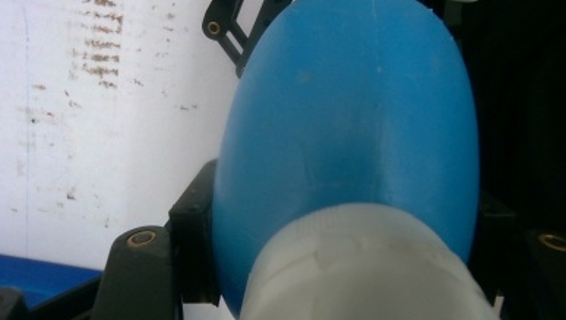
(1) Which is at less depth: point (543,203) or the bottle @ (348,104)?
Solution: The bottle @ (348,104).
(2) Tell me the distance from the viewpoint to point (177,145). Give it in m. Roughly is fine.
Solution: ~0.29 m.
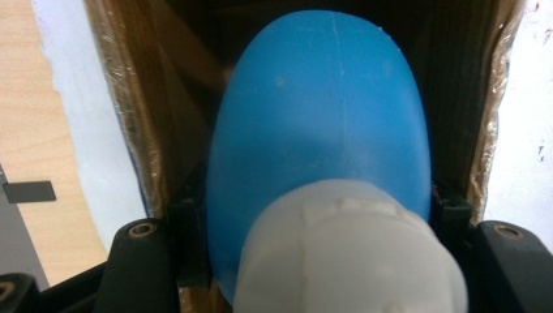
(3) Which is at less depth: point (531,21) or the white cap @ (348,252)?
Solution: The white cap @ (348,252).
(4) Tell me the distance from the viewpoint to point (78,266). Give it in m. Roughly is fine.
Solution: ~0.29 m.
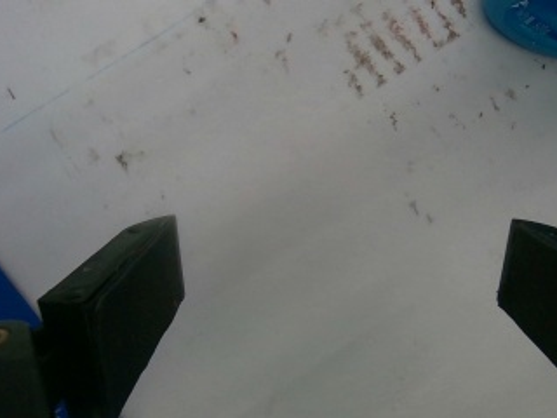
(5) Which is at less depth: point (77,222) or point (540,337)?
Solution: Point (540,337).
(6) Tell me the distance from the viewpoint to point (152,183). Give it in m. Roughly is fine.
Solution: ~0.18 m.
